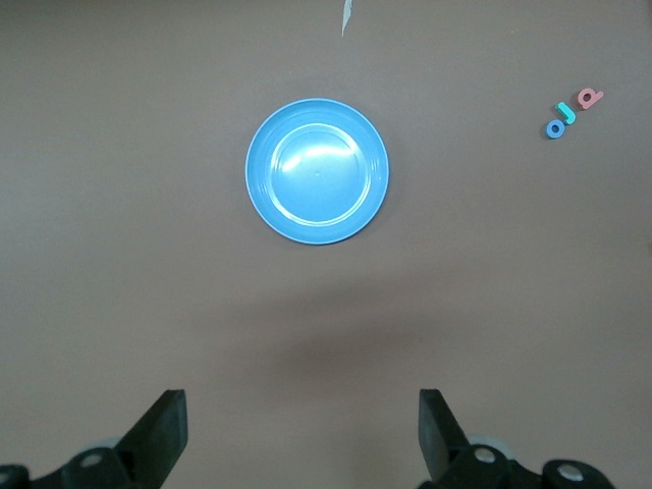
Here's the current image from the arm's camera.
> So if I just push forward from here, do I pass within 2 in of the blue plate located at x=317, y=171? Return a boolean.
False
> Ignoring left-right and up-down, how far ahead of the fingers along the gripper's axis is the blue plate located at x=317, y=171? Answer in inches. Reply in plain English.
Estimated 16.1 in.
